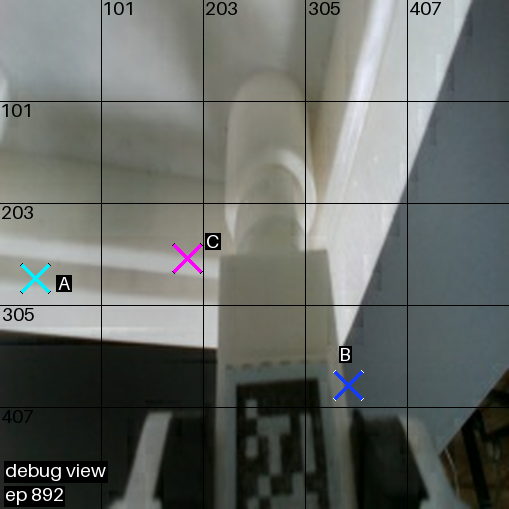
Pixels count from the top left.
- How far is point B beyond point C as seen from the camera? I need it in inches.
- 4.4in.
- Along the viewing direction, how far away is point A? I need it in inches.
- 5.5in.
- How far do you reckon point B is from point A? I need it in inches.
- 7.2in.
